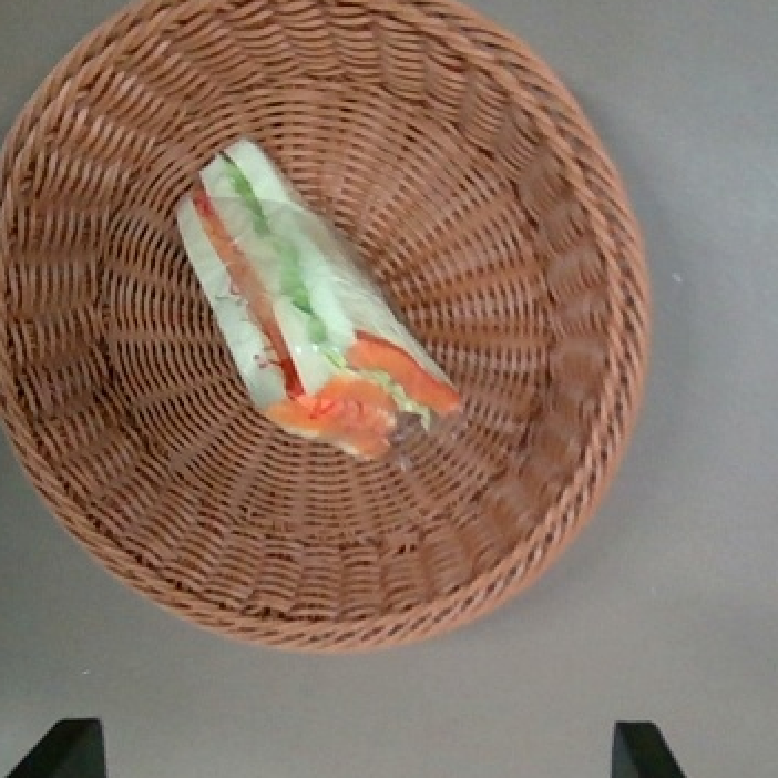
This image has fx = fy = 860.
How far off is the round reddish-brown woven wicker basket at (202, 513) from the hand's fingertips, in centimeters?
29.4

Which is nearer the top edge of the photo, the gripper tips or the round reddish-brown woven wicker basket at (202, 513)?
the round reddish-brown woven wicker basket at (202, 513)

